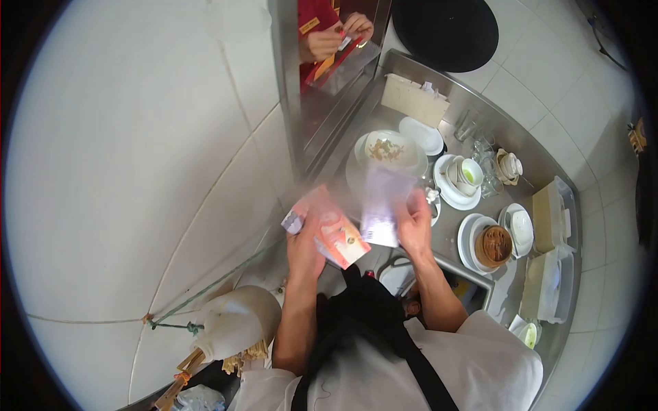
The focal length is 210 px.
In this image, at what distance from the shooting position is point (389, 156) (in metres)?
0.59

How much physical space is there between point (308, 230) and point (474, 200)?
0.67 metres

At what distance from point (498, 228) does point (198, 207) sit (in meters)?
0.86

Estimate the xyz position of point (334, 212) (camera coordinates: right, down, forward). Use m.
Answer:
(0.006, 0.022, 0.348)

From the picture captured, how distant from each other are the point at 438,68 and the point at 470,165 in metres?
0.41

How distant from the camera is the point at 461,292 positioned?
867 mm

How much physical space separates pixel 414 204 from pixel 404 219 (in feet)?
0.13

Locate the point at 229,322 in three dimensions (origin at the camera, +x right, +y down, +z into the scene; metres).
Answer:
(-0.184, 0.225, 0.303)

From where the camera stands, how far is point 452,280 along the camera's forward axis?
0.90m

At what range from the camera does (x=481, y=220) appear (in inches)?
24.26

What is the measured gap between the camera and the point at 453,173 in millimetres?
655

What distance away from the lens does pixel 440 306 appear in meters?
0.32

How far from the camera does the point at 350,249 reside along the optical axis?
1.265ft

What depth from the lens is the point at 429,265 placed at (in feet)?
1.07

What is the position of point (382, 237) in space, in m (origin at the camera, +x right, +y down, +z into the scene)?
(0.094, 0.069, 0.373)

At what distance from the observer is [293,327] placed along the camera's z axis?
13.05 inches

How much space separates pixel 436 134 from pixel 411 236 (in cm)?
58.0
